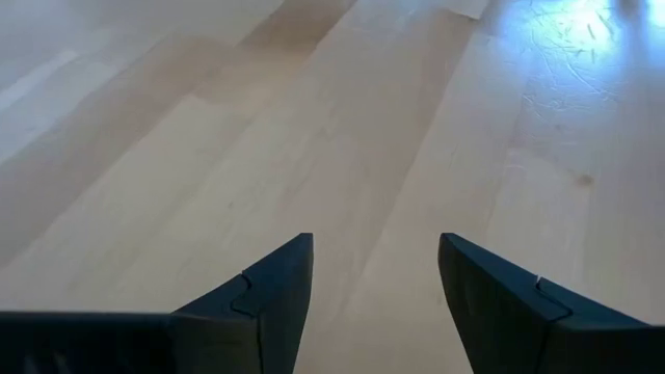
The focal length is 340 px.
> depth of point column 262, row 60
22.5 centimeters.
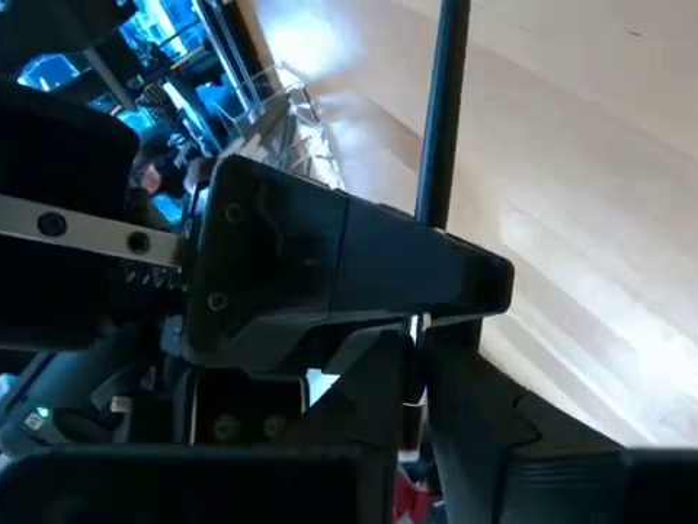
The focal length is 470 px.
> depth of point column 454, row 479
7.9 centimeters.
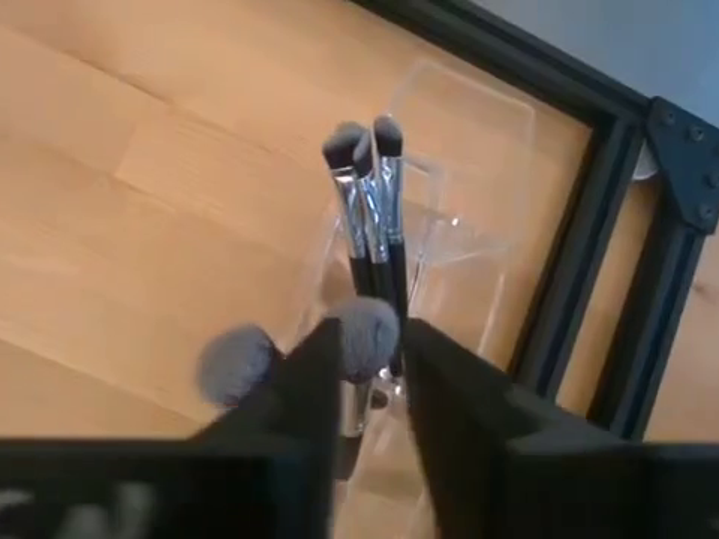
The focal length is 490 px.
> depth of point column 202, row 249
23.9 centimeters.
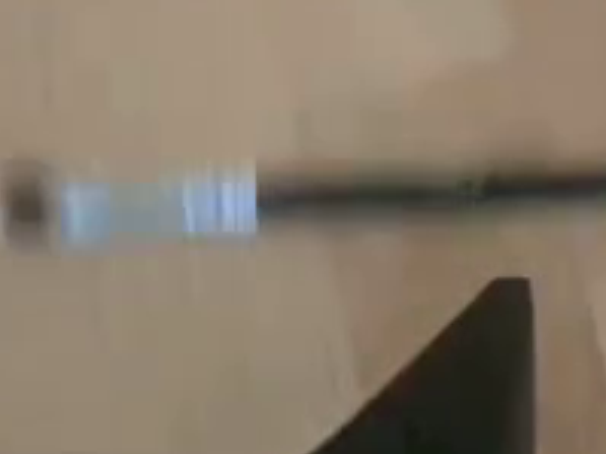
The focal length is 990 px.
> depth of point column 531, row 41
18.9 centimeters.
